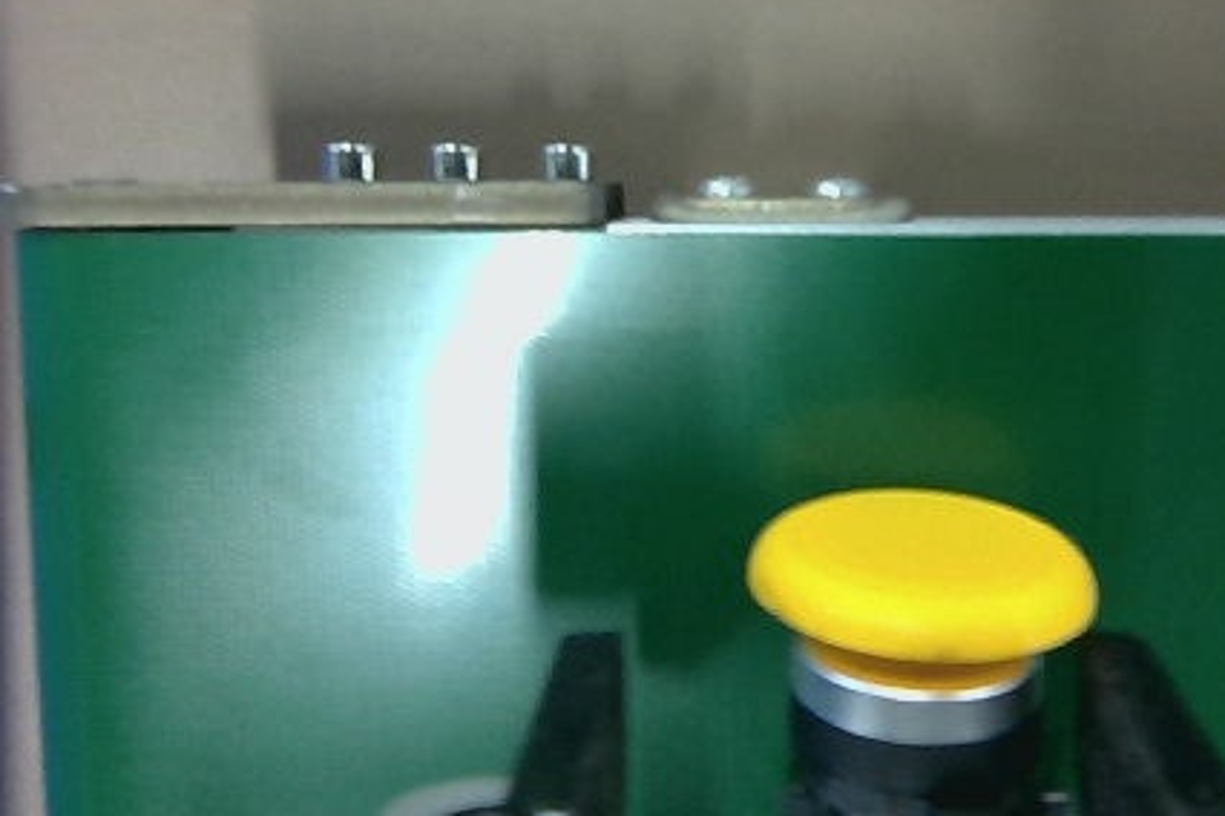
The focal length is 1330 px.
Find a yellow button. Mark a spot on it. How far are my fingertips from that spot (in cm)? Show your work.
Where the fingertips would meet: at (870, 701), depth ≈ 16.0 cm
Yellow button: at (904, 576), depth ≈ 14.6 cm
Ahead = object depth - fingertip depth = 14.6 - 16.0 = -1.4 cm
Right of the fingertips ≈ 0.3 cm
Down from the fingertips ≈ -1.9 cm
Straight-line distance = √(ahead² + right² + down²) = √((-1.4)² + 0.3² + (-1.9)²) = 2.4 cm
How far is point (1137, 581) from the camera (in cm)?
17.4
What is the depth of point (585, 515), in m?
0.173
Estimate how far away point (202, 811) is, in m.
0.176
